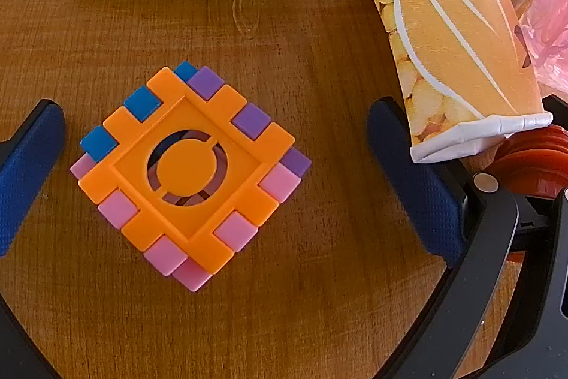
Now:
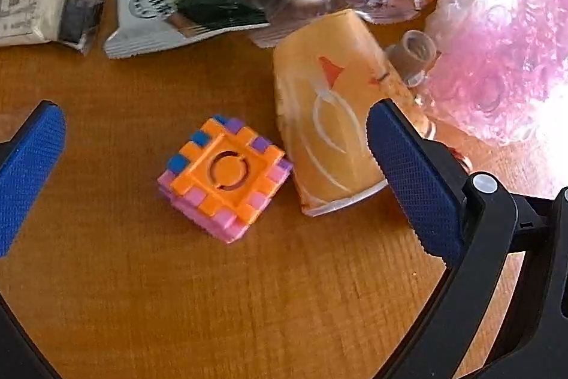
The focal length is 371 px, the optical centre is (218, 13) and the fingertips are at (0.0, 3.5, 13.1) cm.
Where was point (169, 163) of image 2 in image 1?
[84, 143]
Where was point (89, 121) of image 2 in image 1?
[31, 70]
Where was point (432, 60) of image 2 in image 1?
out of view
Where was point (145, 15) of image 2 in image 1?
out of view
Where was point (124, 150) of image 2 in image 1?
[72, 114]
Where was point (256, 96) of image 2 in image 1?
[276, 38]
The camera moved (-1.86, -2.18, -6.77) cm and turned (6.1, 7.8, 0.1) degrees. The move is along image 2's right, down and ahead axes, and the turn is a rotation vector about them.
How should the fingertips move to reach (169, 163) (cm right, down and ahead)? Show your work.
In image 1: (84, 143)
Lens distortion: large, but it mostly cancels out here
With the camera's turn undone = (84, 143) rotated by (-6.1, -7.8, -0.1) degrees = (16, 200)
Shift in x = 16 - 169 = -153 px
Pixels from centre = 16 - 218 = -202 px
Depth = (focal length * move right - pixels from centre * move ahead) / shift = (371 * (-1.86) - (-202) * (-6.77)) / (-153) = (-690.06 - 1367.54) / (-153) = -2057.6 / (-153) = 13.4 cm
Right of the camera ≈ -1.9 cm
Down from the camera ≈ 5.8 cm
Offset = (right, down, depth) - fingertips = (-1.9, 5.8, 13.4) - (0.0, 3.5, 13.1) = (-1.9, 2.3, 0.3) cm
Would the fingertips close on that exact spot? no
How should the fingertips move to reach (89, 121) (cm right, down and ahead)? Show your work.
In image 1: (31, 70)
Lens distortion: large, but it mostly cancels out here
With the camera's turn undone = (31, 70) rotated by (-6.1, -7.8, -0.1) degrees = (-43, 118)
Shift in x = -43 - 89 = -132 px
Pixels from centre = -43 - 218 = -261 px
Depth = (focal length * move right - pixels from centre * move ahead) / shift = (371 * (-1.86) - (-261) * (-6.77)) / (-132) = (-690.06 - 1766.97) / (-132) = -2457.03 / (-132) = 18.6 cm
Right of the camera ≈ -7.0 cm
Down from the camera ≈ 5.8 cm
Offset = (right, down, depth) - fingertips = (-7.0, 5.8, 18.6) - (0.0, 3.5, 13.1) = (-7.0, 2.3, 5.5) cm
Would the fingertips close on that exact spot? no
